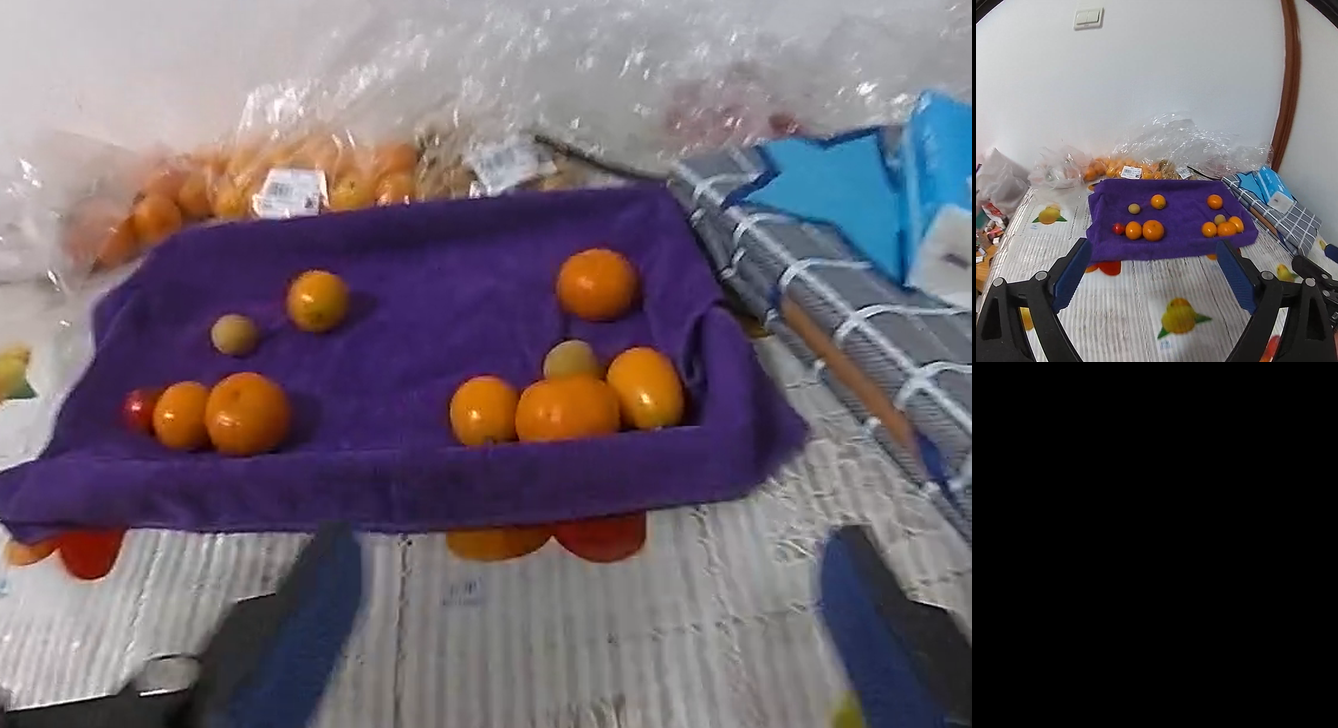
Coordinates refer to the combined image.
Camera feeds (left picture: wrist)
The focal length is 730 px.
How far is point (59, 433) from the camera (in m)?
0.29
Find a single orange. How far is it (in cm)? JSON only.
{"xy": [598, 281], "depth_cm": 37.7}
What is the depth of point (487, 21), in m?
0.51
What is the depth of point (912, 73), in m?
0.54
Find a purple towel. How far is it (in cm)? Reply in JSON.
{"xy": [389, 471], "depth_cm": 27.7}
